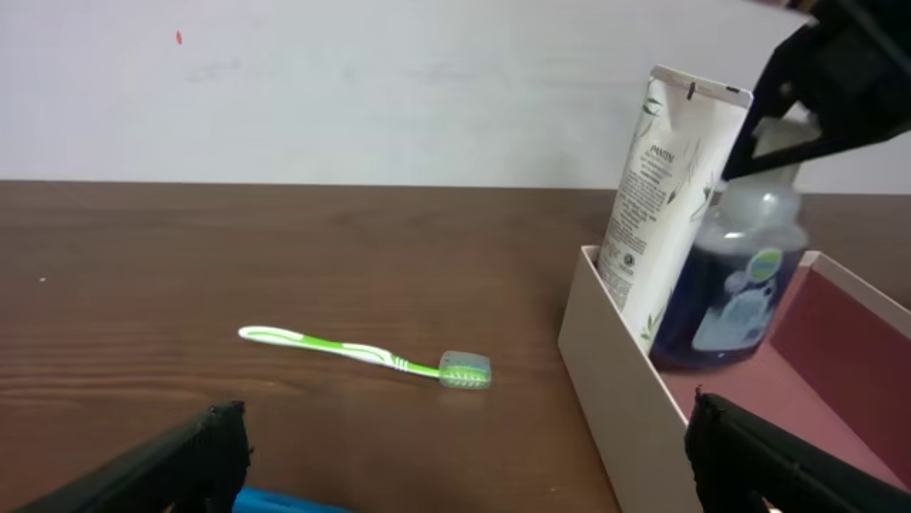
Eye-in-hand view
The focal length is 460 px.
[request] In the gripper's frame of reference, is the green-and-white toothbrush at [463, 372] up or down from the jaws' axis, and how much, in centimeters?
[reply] down: 13.9 cm
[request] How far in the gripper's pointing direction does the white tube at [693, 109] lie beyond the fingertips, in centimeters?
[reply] approx. 17.5 cm
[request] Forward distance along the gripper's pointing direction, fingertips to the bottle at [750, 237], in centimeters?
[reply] approx. 18.3 cm
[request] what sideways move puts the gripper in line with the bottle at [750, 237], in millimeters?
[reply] right: 176 mm
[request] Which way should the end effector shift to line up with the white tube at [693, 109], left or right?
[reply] right
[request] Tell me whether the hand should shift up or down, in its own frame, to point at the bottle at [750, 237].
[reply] down
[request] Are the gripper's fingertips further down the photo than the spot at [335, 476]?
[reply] no
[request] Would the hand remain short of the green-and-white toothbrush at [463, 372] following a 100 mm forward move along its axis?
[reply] yes
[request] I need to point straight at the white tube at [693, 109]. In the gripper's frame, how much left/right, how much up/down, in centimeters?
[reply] right: 12.1 cm, then up: 3.7 cm
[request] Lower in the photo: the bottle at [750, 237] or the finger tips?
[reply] the finger tips
